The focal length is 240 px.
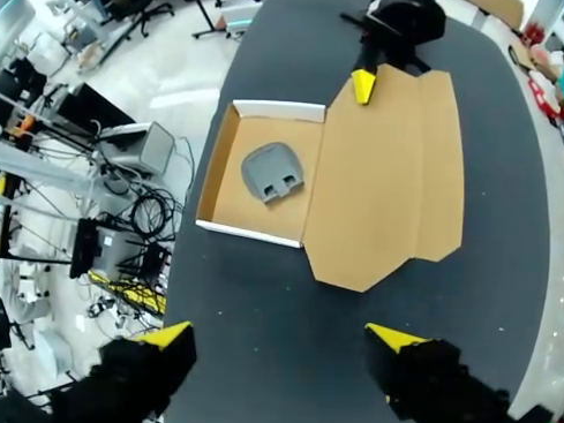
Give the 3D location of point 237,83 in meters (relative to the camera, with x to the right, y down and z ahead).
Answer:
(-0.083, -0.244, 0.407)

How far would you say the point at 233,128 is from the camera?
36.6 centimetres

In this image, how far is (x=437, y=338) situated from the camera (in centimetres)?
26.4

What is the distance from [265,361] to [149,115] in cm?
171.1

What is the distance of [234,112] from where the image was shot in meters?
0.361

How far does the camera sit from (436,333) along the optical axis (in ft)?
0.874

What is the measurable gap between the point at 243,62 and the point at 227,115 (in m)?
0.169

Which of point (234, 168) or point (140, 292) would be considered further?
point (140, 292)

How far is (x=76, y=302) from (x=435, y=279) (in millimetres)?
2068

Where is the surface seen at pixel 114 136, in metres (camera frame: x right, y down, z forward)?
(-0.768, -0.370, 0.889)

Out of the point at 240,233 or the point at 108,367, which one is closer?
the point at 108,367

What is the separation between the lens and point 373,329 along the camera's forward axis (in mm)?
92

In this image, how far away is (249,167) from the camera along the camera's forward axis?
0.340 meters

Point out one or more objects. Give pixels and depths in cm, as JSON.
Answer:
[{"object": "lid", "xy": [382, 187], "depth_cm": 19.7}, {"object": "stand", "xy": [275, 168], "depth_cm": 33.3}]

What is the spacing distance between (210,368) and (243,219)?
237 mm

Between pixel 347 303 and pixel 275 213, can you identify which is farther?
pixel 275 213

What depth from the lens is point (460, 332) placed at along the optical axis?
0.259 m

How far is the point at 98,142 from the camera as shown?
88.2 cm
